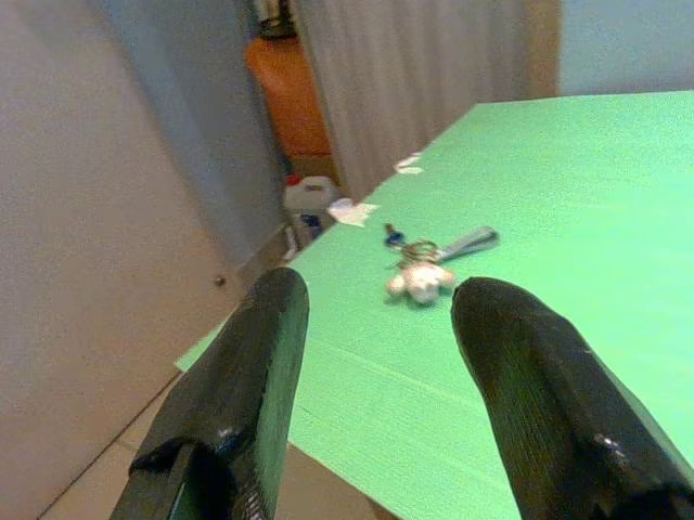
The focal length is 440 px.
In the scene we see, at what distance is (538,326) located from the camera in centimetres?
7.4

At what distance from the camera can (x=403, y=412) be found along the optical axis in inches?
10.74

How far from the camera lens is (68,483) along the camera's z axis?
0.884 metres

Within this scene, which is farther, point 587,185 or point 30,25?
point 30,25

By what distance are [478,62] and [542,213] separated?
1.718ft

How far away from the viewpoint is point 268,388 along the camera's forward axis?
0.065m

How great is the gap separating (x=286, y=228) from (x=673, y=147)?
3.305ft

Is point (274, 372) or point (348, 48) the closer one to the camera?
point (274, 372)

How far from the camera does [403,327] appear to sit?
1.088 ft

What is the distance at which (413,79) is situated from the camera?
88.4cm

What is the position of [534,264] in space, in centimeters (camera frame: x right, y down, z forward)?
(14.6, 0.2, 35.3)

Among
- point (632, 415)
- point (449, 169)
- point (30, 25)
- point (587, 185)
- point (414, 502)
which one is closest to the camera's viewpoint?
point (632, 415)

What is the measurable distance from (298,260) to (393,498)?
0.267 meters

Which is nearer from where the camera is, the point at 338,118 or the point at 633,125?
the point at 633,125

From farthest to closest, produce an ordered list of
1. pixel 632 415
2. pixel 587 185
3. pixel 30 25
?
pixel 30 25 → pixel 587 185 → pixel 632 415

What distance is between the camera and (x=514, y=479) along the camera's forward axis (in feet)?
0.252

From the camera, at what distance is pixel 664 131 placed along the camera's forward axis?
49.0cm

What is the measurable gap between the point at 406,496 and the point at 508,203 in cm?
30.3

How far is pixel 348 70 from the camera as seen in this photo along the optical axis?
3.067ft

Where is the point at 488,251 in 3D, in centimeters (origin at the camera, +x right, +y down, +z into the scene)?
(11.8, -0.9, 38.0)

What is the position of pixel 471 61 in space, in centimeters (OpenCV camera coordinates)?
(22.3, -37.6, 82.0)

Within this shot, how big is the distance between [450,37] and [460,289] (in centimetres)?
84.4

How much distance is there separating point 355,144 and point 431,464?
87.0 cm
